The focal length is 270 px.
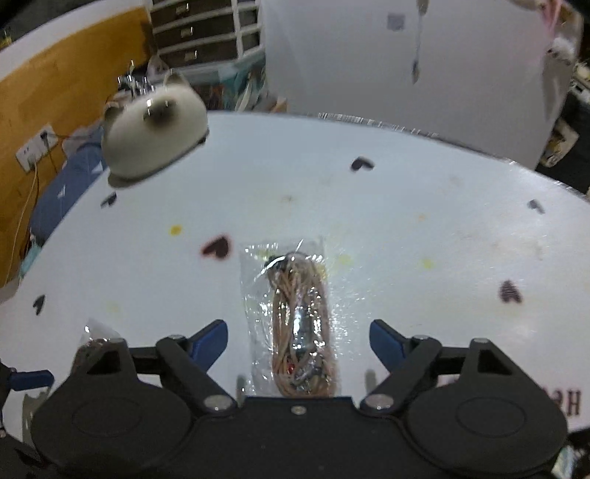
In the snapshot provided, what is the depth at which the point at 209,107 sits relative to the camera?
2.435ft

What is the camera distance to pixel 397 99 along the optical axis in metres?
0.83

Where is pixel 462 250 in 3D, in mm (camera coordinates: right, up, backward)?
(161, 6, -241)

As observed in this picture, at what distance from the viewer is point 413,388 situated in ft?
0.20

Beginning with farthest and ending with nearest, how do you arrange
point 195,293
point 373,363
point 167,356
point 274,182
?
point 274,182 → point 195,293 → point 373,363 → point 167,356

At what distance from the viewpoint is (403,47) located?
0.67 m

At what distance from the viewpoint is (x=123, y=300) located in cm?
23.0

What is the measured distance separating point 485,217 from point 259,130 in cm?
33.9

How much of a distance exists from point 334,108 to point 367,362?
1.00 metres

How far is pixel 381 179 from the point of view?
1.002 feet

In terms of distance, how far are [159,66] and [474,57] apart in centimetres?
113.7

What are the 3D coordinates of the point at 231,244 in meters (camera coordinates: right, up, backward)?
(-0.067, 0.011, -0.261)

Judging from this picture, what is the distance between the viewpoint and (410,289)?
0.22 m

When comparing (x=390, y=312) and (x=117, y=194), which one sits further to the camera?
(x=117, y=194)

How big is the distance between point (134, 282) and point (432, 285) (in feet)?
0.94

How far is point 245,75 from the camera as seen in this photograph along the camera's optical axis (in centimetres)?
77.0

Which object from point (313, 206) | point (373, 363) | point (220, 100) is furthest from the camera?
point (220, 100)

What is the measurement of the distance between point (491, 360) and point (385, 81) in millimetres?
999

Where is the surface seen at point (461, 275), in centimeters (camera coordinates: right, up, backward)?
(14.9, -1.8, -22.5)

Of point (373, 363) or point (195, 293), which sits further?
point (195, 293)

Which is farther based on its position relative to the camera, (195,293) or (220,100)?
(220,100)

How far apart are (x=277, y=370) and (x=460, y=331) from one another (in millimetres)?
151

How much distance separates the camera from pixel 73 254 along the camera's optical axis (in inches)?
10.66
